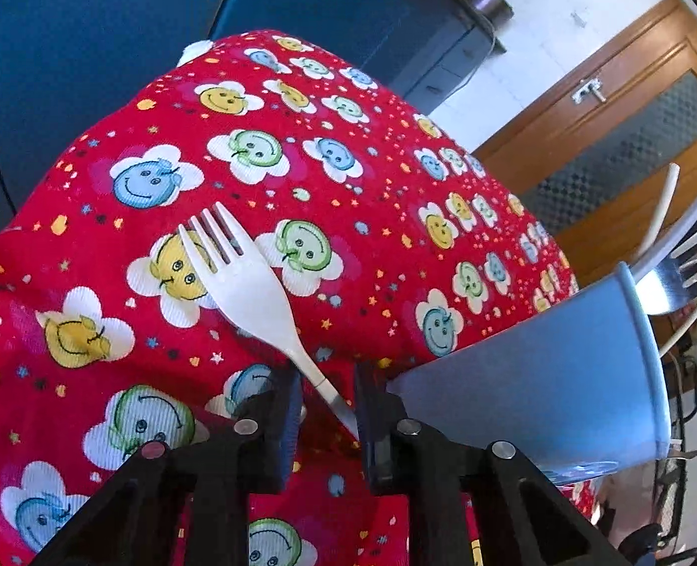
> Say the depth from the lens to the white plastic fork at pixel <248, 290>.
approximately 11.1 cm
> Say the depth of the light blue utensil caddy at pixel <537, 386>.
approximately 8.5 cm
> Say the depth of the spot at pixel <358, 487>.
approximately 10.3 cm
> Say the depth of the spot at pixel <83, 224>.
approximately 8.3 cm
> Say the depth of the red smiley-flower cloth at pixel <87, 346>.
approximately 7.2 cm
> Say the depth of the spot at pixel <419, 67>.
approximately 85.4 cm
